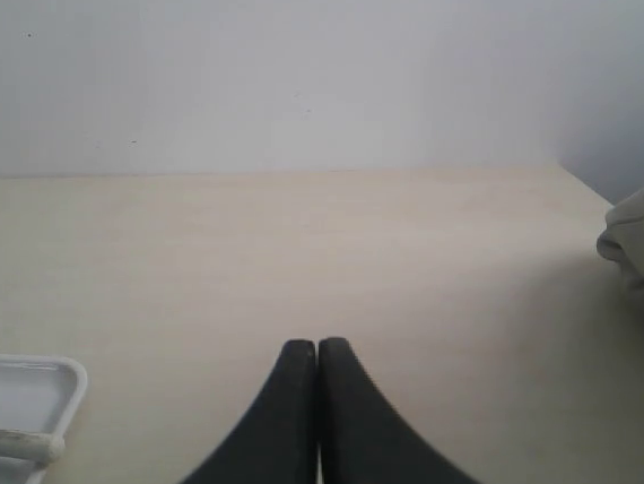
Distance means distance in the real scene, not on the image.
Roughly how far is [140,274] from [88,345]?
98 millimetres

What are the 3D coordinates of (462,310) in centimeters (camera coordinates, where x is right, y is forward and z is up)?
(11.7, 46.9, -5.7)

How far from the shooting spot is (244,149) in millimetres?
689

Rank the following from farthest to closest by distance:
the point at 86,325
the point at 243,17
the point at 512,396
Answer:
the point at 243,17 → the point at 86,325 → the point at 512,396

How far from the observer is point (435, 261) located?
1.752 ft

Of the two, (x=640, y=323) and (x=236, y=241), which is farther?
(x=236, y=241)

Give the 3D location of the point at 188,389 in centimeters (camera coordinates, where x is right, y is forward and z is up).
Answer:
(-9.1, 38.0, -10.0)

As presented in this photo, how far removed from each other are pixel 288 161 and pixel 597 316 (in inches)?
15.42

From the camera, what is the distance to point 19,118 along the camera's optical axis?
0.635 meters

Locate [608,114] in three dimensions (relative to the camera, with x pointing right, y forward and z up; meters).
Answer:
(0.368, 0.729, 0.164)

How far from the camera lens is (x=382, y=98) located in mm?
677

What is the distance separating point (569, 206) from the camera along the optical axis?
65.4cm

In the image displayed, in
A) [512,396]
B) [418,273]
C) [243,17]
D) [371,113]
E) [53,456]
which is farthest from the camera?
[371,113]

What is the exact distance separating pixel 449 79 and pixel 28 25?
475 millimetres

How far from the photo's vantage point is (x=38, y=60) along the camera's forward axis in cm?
60.4

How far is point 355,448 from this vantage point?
0.254 ft

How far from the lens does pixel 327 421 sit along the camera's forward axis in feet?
0.316

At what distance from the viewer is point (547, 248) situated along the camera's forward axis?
1.862 ft

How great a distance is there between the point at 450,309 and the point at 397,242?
4.46 inches

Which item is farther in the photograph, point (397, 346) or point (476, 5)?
point (476, 5)

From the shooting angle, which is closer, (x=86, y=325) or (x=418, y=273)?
(x=86, y=325)

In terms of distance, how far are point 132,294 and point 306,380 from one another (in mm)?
406

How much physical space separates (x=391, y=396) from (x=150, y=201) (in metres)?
0.373
